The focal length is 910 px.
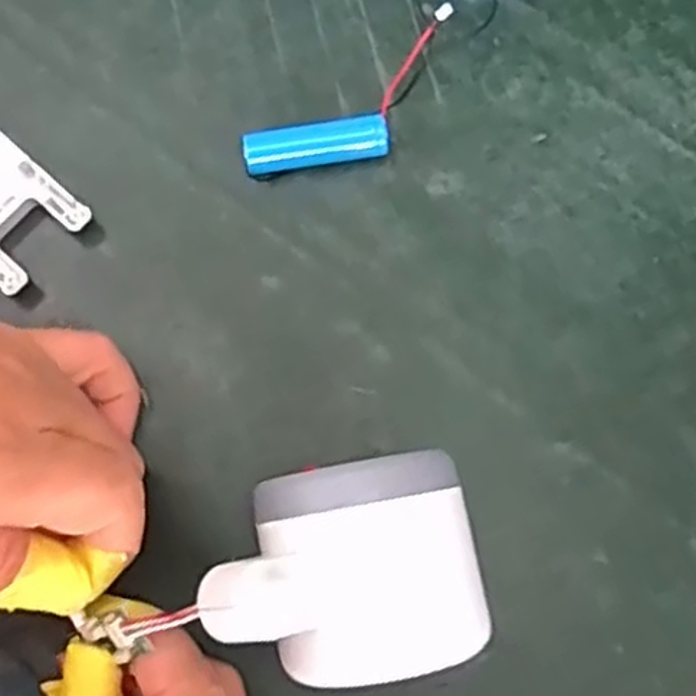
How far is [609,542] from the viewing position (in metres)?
0.306

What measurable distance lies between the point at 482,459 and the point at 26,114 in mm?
199

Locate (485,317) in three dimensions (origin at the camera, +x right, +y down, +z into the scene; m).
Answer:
(0.046, -0.012, 0.313)

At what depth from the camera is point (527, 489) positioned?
306mm

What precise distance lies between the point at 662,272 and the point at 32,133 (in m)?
0.226

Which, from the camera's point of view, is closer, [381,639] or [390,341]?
[381,639]

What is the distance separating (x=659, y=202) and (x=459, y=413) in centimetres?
10.3

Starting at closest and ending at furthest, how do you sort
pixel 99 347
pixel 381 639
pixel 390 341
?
pixel 381 639
pixel 99 347
pixel 390 341

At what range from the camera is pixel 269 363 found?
0.307 m

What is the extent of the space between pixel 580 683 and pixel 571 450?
0.229 feet

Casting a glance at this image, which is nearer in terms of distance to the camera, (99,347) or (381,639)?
(381,639)

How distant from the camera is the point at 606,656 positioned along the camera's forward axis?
30.0 cm

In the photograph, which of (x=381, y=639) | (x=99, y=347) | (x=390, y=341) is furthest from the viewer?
(x=390, y=341)

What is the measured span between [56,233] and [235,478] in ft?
0.340

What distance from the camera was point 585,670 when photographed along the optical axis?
29.8 cm

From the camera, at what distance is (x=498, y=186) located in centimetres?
32.0

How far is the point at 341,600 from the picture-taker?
242 mm

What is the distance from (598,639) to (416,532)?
8.9 centimetres

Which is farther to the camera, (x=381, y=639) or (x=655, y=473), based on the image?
(x=655, y=473)

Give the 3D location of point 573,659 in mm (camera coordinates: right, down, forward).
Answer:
(68, 94, 299)

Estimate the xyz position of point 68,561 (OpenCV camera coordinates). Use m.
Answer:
(-0.075, 0.056, 0.243)

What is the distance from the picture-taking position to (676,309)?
31.8 centimetres

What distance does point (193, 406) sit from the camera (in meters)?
0.303
